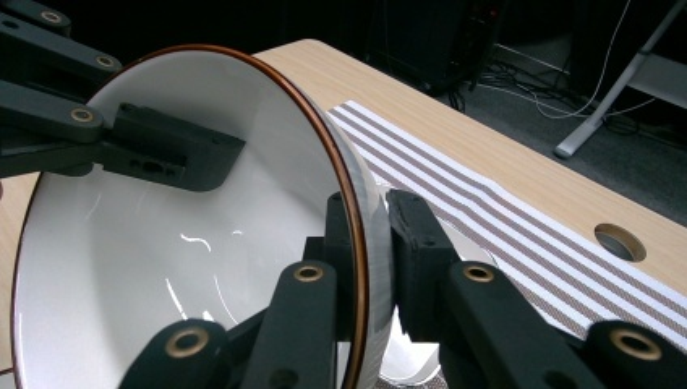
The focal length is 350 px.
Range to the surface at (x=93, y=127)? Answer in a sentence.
From the look of it, the surface at (x=93, y=127) is 3.5 inches from the camera.
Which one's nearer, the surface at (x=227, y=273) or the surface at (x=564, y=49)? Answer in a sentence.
Between the surface at (x=564, y=49) and the surface at (x=227, y=273), the nearer to the camera turns out to be the surface at (x=227, y=273).
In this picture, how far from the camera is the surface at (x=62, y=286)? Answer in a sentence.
The z-distance from the camera to the surface at (x=62, y=286) is 5.8 inches.
